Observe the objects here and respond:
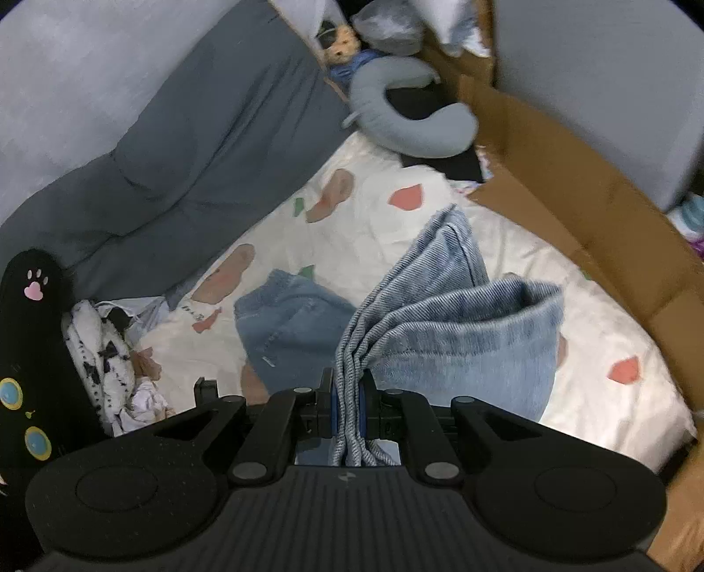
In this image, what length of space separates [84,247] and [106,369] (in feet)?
0.965

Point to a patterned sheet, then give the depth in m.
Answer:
(506, 238), 0.583 m

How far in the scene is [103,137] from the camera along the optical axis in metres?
0.503

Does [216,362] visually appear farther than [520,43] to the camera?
Yes

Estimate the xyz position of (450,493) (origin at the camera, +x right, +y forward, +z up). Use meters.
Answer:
(0.018, 0.051, -0.036)

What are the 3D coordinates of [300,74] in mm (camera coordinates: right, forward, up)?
(-106, 560, 467)

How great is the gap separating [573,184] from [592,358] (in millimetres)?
318

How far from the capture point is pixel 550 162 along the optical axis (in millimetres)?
506

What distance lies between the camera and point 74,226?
1.753 feet

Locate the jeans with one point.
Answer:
(445, 326)

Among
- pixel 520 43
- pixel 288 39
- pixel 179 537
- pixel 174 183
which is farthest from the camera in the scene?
pixel 174 183

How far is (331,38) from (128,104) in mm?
471

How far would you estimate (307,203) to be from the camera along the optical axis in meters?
0.748

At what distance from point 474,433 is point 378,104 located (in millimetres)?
679

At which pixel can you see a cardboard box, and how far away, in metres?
(585, 211), 0.482 metres

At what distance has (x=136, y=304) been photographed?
700 millimetres

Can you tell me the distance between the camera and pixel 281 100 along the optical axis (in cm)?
58.4

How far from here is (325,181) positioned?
0.719 meters

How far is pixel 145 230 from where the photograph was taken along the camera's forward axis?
2.138 feet

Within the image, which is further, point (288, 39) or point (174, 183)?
point (174, 183)
